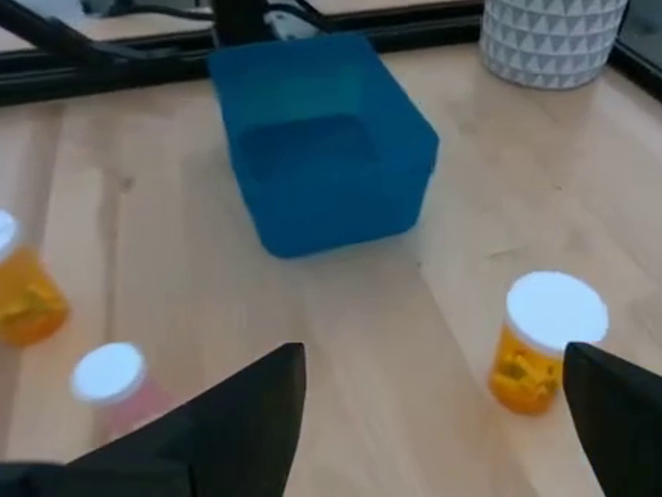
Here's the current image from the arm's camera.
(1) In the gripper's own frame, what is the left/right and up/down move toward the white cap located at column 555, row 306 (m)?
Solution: In the gripper's own frame, pointing the fingers straight at the white cap located at column 555, row 306 calls for a shift of 0.063 meters to the right and 0.033 meters down.
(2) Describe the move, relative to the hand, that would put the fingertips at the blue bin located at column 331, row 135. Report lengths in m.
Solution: You'd move 0.059 meters to the left, 0.020 meters up and 0.340 meters forward.
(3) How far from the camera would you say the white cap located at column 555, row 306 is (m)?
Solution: Roughly 0.216 meters from the viewpoint.
